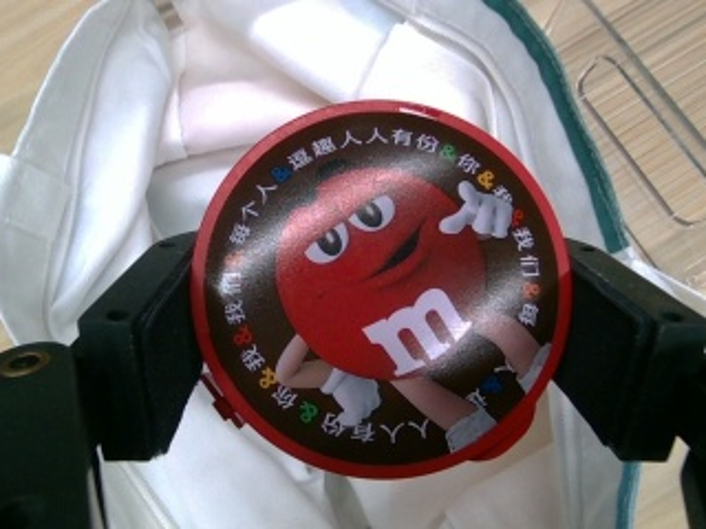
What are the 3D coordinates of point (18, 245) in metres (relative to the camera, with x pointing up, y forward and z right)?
(0.007, 0.180, -0.129)

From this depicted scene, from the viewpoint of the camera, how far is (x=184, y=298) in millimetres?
84

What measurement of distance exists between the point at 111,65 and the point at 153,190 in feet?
0.218

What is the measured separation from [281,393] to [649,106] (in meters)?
0.286

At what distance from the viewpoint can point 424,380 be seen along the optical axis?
8.3 cm

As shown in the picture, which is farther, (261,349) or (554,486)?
(554,486)

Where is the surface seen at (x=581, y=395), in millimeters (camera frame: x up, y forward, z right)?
(-24, 88, 42)

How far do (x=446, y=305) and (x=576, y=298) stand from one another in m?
0.025

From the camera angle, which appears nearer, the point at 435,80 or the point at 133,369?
the point at 133,369

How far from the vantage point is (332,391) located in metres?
0.082

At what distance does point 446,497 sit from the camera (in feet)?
0.728

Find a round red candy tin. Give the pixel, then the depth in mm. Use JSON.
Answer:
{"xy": [380, 287], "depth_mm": 84}

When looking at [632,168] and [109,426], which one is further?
[632,168]

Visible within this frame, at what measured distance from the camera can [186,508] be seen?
0.182 m

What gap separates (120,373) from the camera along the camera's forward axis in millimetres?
70

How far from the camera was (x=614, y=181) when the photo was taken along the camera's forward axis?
0.872ft

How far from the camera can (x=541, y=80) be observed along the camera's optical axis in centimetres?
19.3

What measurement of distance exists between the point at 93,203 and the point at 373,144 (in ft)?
0.556
